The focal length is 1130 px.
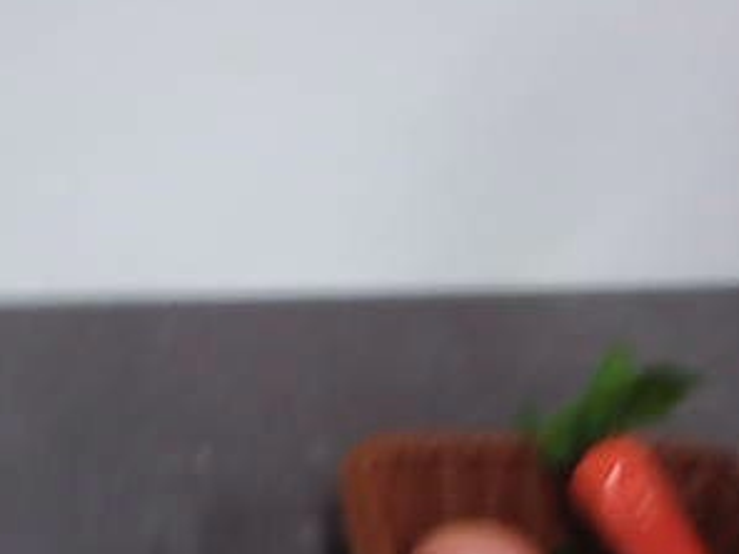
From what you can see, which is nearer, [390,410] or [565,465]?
[565,465]

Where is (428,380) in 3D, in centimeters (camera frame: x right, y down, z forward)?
(3.7, 6.6, 72.5)

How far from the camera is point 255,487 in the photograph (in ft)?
1.977

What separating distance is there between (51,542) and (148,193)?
0.295 meters

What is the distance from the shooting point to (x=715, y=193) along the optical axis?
34.20 inches

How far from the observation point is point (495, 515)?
0.550 metres

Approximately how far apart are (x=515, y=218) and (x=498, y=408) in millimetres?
187

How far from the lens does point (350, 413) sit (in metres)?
0.681

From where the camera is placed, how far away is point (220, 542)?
55.7 centimetres

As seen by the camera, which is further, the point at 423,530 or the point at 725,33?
the point at 725,33

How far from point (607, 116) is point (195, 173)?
0.947ft

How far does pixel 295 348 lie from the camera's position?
0.749 meters

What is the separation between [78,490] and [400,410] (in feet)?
0.671

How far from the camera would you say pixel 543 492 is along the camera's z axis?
55.1 centimetres

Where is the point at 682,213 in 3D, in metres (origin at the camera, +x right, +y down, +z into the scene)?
(0.227, -0.046, 0.870)

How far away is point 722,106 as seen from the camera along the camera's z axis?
83.7 centimetres

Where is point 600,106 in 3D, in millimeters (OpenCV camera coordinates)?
(157, -117, 816)

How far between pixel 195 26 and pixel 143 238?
0.501 ft

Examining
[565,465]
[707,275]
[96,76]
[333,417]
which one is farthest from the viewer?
[707,275]

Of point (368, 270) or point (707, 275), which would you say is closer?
point (368, 270)

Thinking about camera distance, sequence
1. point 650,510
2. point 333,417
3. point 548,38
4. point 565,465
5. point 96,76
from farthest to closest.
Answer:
point 548,38 > point 96,76 > point 333,417 > point 565,465 > point 650,510

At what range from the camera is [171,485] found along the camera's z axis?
1.961 feet

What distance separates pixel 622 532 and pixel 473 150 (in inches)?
14.50
